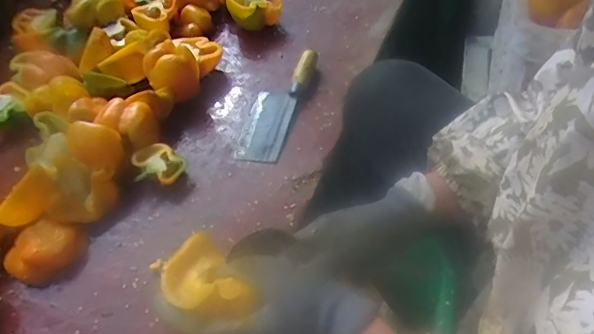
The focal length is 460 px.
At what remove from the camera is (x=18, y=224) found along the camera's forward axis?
0.557 metres

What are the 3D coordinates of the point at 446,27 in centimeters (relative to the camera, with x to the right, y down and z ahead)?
(35.8, -33.4, 109.9)

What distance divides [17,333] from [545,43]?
27.03 inches

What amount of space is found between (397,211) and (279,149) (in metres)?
0.258

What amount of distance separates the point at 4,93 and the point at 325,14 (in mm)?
551

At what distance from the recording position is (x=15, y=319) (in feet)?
1.676

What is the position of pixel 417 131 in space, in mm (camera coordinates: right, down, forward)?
(161, -47, 611)

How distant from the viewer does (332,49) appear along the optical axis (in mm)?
786

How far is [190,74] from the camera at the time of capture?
72.1cm

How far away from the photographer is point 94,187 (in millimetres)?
592

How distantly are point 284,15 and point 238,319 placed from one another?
63.4 centimetres

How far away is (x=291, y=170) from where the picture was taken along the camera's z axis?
0.616 metres

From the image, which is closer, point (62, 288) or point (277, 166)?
point (62, 288)

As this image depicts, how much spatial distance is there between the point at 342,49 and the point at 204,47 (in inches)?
9.14

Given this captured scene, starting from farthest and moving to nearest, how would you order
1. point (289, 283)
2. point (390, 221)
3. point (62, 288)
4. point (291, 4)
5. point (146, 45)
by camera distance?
point (291, 4) → point (146, 45) → point (62, 288) → point (390, 221) → point (289, 283)

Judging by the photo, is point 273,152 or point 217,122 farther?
point 217,122

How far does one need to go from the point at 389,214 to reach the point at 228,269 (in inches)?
6.03

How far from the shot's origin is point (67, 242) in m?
0.546

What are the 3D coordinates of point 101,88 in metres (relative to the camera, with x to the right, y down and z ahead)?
(-0.298, -0.120, 0.701)

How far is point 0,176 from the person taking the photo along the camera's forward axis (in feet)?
2.181

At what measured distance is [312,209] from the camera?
23.10 inches

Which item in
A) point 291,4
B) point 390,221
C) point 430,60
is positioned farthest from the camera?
point 430,60

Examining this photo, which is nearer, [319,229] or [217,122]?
[319,229]
